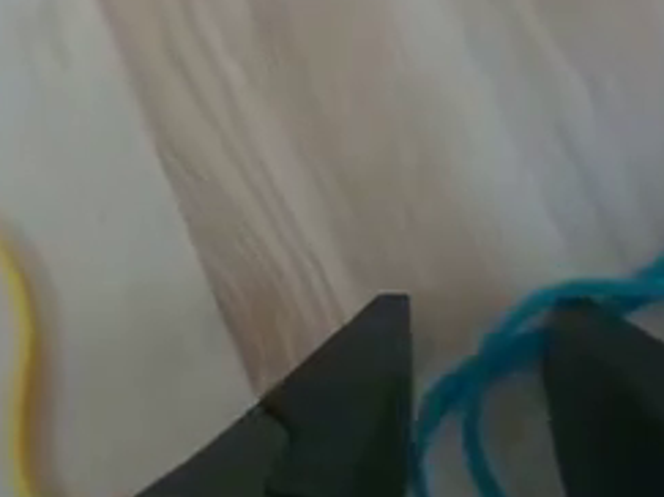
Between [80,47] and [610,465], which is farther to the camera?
[80,47]

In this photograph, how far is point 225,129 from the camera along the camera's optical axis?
105mm

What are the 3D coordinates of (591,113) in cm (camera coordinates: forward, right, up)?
(9.9, 3.0, 1.6)

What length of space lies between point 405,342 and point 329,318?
0.014m

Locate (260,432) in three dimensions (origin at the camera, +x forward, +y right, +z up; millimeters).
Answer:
(71, -5, -14)

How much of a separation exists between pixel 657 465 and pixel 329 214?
4.6 cm

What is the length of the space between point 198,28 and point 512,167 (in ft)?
0.135

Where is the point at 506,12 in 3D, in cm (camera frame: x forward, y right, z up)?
(10.1, 2.1, 2.8)

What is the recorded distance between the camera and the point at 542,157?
0.328 ft

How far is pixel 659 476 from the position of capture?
0.237 feet

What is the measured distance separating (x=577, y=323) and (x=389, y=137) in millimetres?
30

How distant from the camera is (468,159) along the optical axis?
101 mm

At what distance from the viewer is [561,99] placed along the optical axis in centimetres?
10.0

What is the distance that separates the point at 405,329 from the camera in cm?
9.6

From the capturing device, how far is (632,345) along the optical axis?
89mm

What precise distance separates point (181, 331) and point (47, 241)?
19 mm

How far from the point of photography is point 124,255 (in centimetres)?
10.6

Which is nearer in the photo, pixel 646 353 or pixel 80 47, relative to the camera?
pixel 646 353

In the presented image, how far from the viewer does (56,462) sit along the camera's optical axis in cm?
10.6
